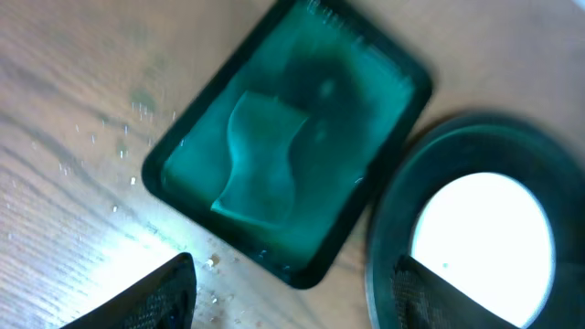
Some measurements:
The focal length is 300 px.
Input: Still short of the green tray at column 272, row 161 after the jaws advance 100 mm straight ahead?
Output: yes
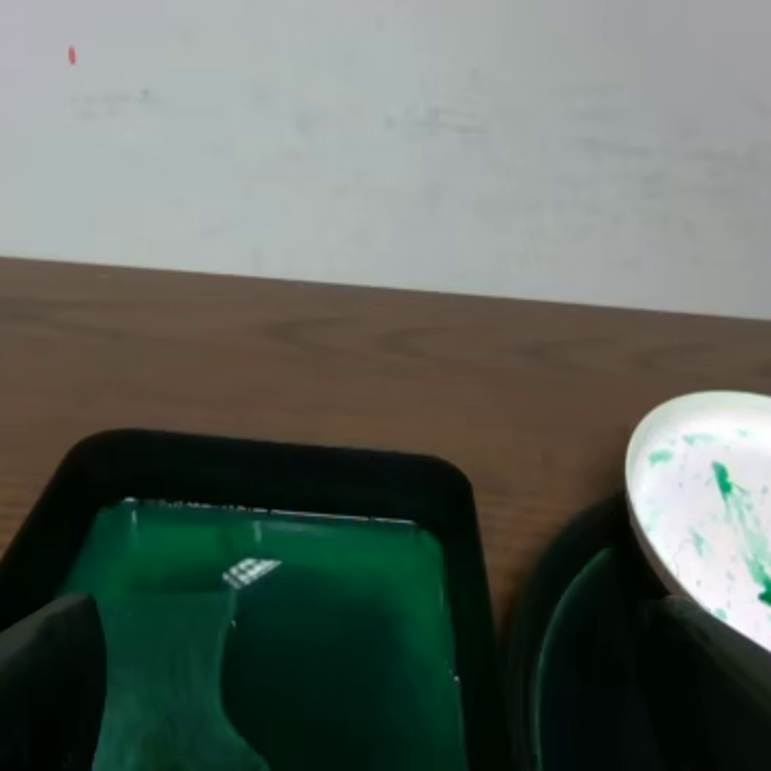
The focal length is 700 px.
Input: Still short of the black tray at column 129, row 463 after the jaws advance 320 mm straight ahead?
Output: no
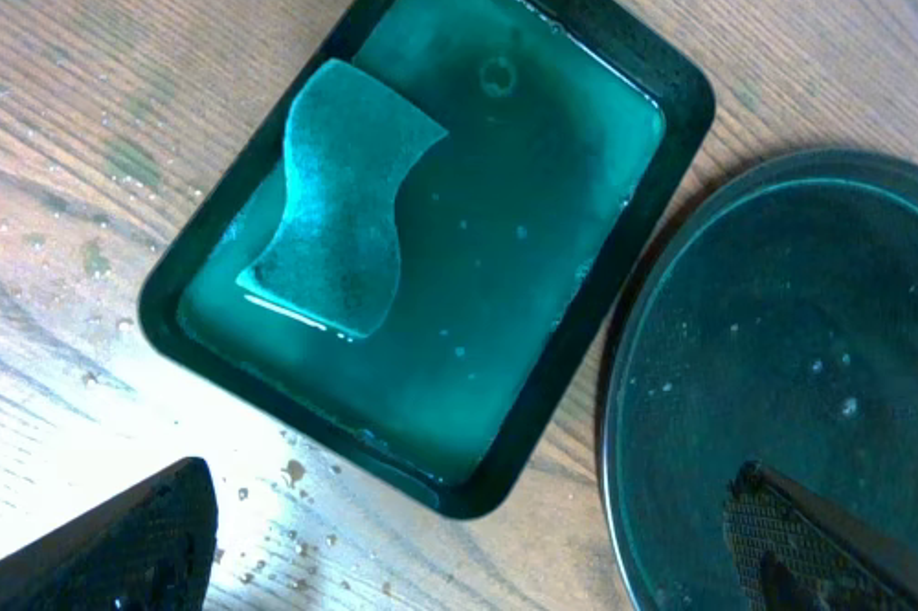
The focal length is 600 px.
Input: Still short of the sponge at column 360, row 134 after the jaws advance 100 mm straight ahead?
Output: yes
